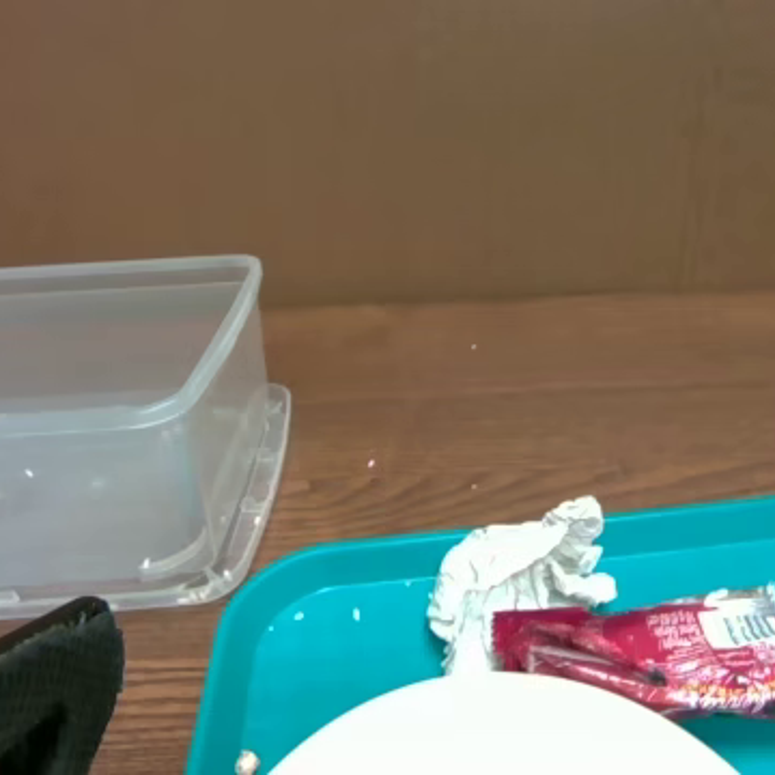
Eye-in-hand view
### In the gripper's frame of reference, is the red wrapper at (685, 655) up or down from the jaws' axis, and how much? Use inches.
It's 5.6 in down in the gripper's frame.

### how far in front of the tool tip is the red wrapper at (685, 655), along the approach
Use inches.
It's 5.1 in.

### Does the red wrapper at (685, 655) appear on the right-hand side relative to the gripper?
Yes.

